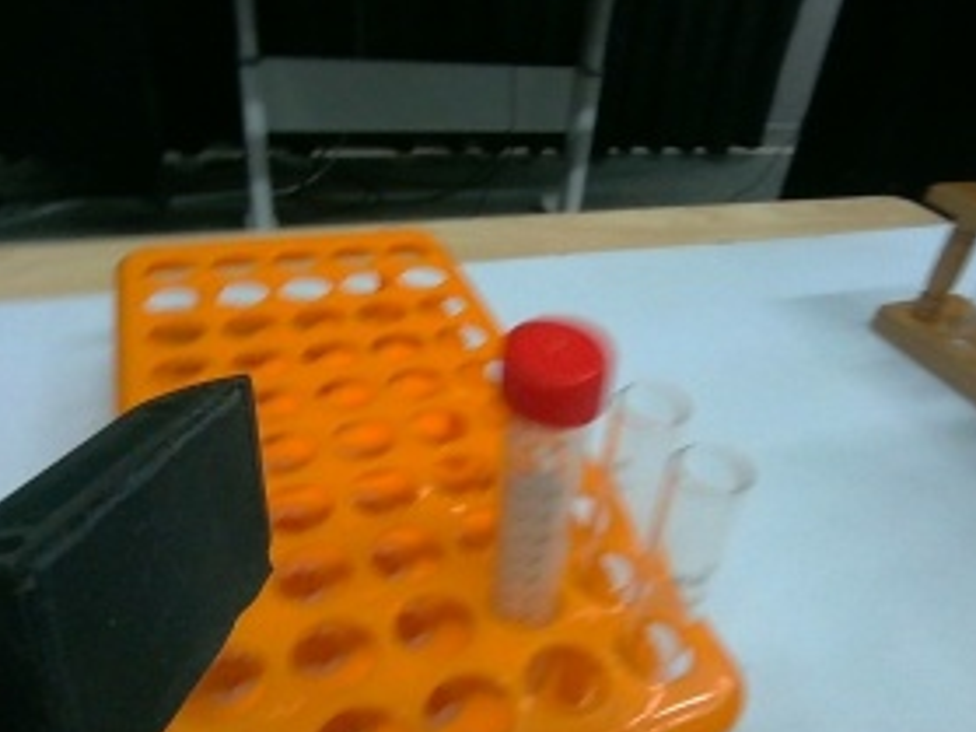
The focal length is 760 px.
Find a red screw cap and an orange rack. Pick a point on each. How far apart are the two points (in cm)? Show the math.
Red screw cap: pixel (557, 351), depth ≈ 13.7 cm
Orange rack: pixel (376, 691), depth ≈ 15.7 cm
Gap in the image plane ≈ 7.9 cm
Depth gap = 15.7 - 13.7 = 2.0 cm
Straight-line distance = √(gap in the image plane² + depth gap²) = √(7.9² + 2.0²) = 8.1 cm
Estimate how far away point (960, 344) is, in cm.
39.5
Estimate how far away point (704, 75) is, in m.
2.39
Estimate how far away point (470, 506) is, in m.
0.20
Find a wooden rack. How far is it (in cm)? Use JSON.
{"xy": [949, 334], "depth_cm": 40.0}
